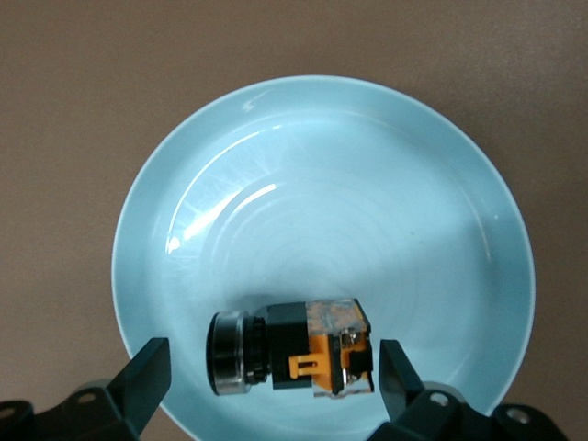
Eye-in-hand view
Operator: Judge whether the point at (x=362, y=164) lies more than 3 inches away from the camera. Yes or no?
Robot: Yes.
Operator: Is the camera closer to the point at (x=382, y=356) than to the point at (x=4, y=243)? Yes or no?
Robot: Yes.
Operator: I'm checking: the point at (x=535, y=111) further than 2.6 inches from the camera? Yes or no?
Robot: Yes.
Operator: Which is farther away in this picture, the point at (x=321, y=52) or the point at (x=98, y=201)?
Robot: The point at (x=98, y=201).
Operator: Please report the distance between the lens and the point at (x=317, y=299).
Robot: 6.8 inches.
